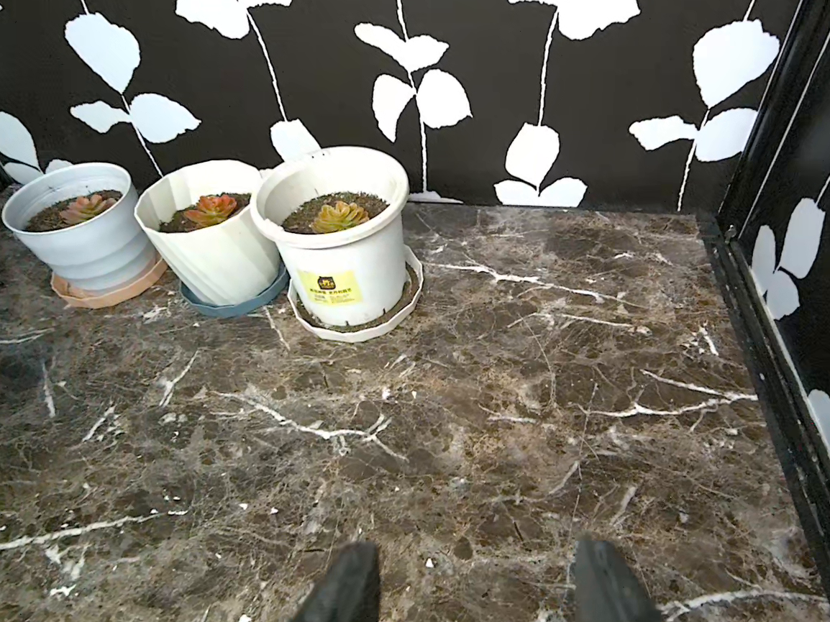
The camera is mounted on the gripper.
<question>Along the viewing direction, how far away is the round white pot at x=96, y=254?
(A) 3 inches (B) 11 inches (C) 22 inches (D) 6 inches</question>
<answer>(C)</answer>
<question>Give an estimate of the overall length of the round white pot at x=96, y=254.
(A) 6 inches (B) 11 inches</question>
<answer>(A)</answer>
